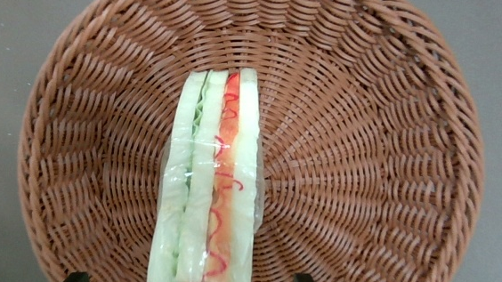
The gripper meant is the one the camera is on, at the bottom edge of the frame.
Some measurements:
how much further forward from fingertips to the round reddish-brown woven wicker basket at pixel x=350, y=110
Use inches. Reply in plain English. Along the gripper's pointing direction, the round reddish-brown woven wicker basket at pixel x=350, y=110 lies ahead of the fingertips by 3.7 inches.
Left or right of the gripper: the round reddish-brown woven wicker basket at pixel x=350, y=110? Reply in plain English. Relative to my fingers, the round reddish-brown woven wicker basket at pixel x=350, y=110 is on my right.
